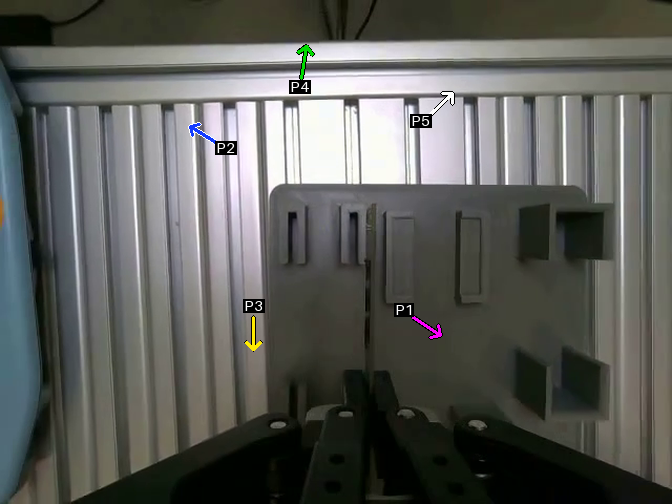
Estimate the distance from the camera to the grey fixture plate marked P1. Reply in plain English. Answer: About 26.9 centimeters.
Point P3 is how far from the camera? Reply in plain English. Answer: Around 27.2 centimeters.
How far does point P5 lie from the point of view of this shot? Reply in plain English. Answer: Close to 27.3 centimeters.
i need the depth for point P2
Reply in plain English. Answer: Around 26.7 centimeters.
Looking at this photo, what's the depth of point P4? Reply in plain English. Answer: That's 26.7 centimeters.
